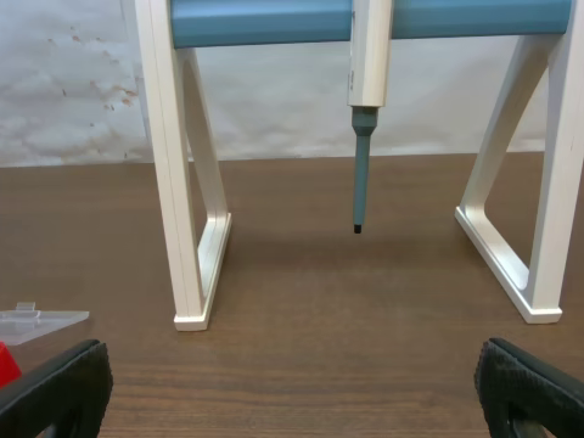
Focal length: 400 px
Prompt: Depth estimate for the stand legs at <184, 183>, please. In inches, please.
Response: 11.4 in

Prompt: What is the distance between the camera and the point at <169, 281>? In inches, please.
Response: 15.0 in

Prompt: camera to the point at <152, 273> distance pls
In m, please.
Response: 0.392 m

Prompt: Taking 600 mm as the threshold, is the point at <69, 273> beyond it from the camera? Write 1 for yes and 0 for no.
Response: 0

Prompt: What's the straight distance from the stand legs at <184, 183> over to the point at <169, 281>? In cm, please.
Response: 13.1 cm

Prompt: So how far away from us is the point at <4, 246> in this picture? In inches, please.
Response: 17.4 in

